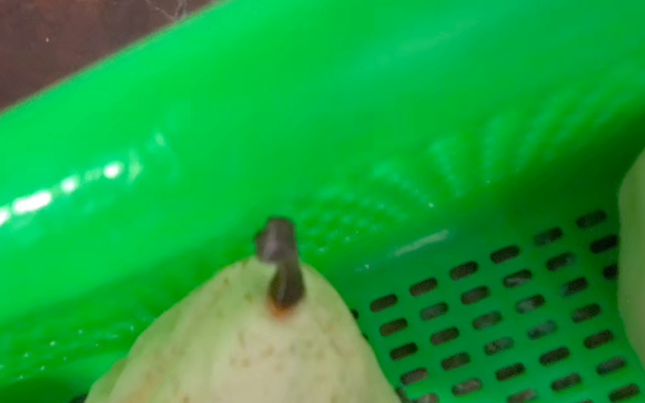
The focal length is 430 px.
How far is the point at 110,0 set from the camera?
134 millimetres

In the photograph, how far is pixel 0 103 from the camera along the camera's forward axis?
0.132 metres

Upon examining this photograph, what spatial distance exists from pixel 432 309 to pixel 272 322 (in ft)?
0.245

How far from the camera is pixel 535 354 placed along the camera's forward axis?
5.21 inches

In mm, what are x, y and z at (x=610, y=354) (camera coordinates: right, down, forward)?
(73, 36, 133)

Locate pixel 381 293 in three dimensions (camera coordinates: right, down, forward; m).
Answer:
(0.015, 0.024, 0.130)

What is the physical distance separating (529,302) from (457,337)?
0.85 inches

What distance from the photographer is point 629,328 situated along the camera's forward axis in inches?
4.15

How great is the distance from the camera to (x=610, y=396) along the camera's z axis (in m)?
0.135

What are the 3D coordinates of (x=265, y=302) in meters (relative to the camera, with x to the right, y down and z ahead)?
(-0.010, 0.015, 0.070)

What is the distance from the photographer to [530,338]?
133mm

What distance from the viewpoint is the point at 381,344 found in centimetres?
13.1

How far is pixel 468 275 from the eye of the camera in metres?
0.132

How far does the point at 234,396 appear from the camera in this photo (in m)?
0.064
